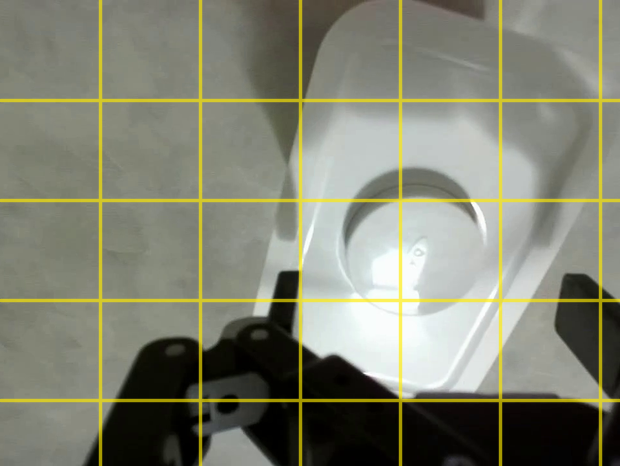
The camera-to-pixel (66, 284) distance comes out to 41.2 cm.
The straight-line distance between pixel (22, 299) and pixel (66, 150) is 14.8 cm.
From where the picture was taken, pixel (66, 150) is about 35.9 cm away.
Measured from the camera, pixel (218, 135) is 34.2 cm away.
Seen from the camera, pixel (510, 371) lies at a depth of 41.3 cm.
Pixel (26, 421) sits 49.1 cm from the camera.
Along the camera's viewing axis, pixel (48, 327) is 43.6 cm out.
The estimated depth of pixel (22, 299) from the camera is 42.3 cm.
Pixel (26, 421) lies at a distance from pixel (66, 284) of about 18.1 cm.
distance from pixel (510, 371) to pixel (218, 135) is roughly 32.0 cm
